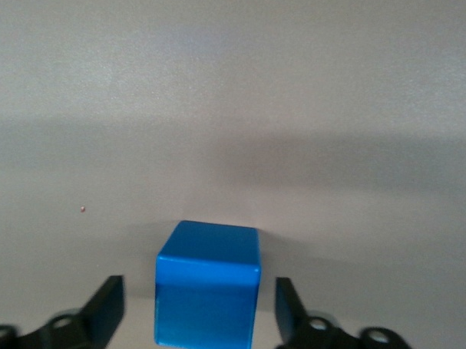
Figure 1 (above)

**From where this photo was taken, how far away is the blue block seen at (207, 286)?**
13.4 cm.

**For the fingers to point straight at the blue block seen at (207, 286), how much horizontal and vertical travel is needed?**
Right by 0.4 cm / up by 1.5 cm.

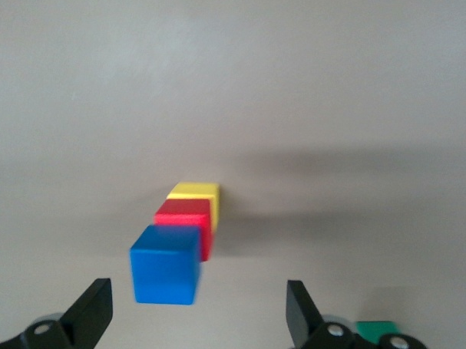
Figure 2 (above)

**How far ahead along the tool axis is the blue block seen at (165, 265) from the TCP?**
5.2 cm.

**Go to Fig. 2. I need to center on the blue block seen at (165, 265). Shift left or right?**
Left.

